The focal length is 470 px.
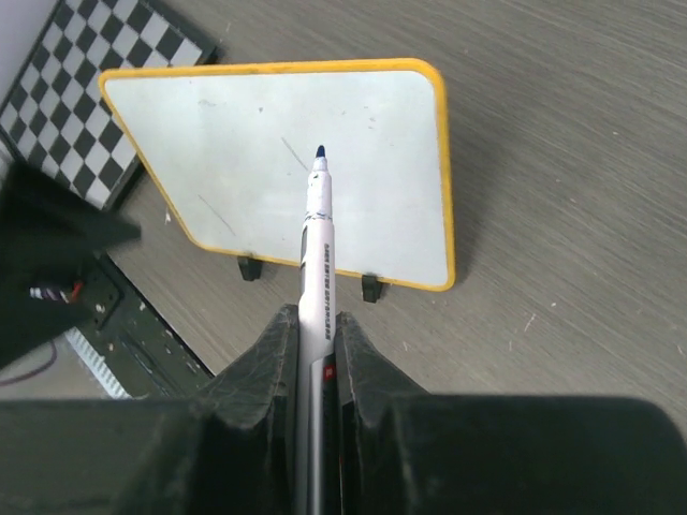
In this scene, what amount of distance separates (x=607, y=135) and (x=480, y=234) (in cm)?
13.1

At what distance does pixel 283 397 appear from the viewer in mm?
82

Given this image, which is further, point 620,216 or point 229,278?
point 229,278

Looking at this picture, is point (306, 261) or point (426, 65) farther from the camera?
point (426, 65)

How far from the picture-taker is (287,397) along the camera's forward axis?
0.09m

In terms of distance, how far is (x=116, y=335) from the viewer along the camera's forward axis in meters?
0.59

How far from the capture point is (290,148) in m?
0.36

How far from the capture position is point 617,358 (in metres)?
0.38

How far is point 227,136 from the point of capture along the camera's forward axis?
0.38m

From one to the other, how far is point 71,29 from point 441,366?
2.232 ft

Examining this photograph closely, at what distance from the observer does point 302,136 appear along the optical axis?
0.34 meters

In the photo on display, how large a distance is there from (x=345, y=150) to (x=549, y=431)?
0.32 meters

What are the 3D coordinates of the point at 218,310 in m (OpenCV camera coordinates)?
(-0.146, 0.062, 0.538)

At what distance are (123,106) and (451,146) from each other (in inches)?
11.77

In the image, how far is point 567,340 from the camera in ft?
1.31

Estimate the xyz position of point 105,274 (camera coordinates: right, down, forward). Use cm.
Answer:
(-31.8, 2.2, 60.8)

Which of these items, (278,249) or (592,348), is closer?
(592,348)
